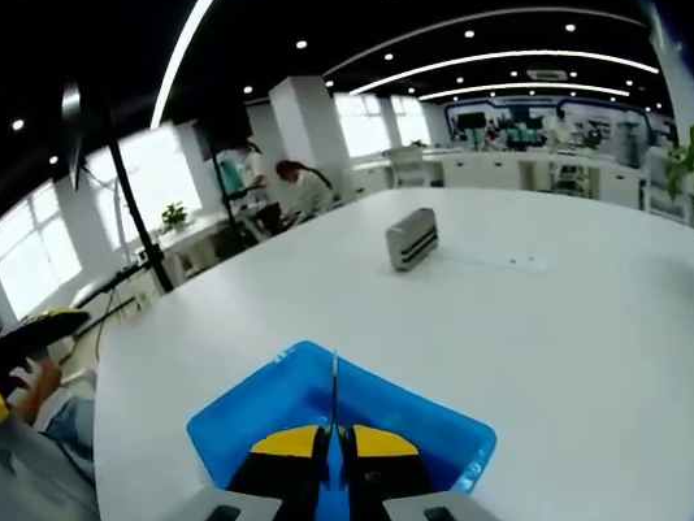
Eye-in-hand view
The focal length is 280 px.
Of point (198, 381) and point (322, 363), which is a longer way from the camera? -> Point (198, 381).
Need the camera-distance difference: point (152, 347) minus point (460, 448). Report lengths in centimetres. -> About 24.9 cm.
Looking at this photo, is point (293, 448) farther from the camera than point (178, 137)? Yes or no? -> No.
Please report the distance between the lens and point (508, 139). Report lengths in centimetres. -> About 421.0 cm.
I need the actual distance from point (198, 381) to point (293, 448), not the on-screen one. Report lengths in centimetres. -> About 26.4 cm.
Can you measure point (508, 139) to point (322, 363) (centimetres)? -> About 562.5 cm.
